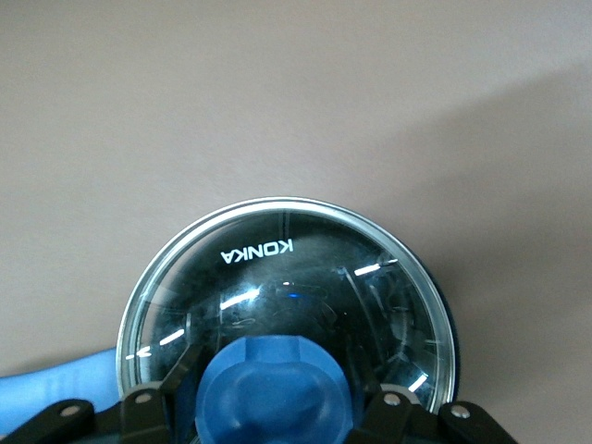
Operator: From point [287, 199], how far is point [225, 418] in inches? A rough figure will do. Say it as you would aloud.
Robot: Four inches.
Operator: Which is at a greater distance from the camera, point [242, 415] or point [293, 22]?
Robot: Point [293, 22].
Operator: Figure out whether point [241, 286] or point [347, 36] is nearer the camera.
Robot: Point [241, 286].
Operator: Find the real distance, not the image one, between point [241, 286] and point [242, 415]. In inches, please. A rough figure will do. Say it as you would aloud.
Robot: Two inches.
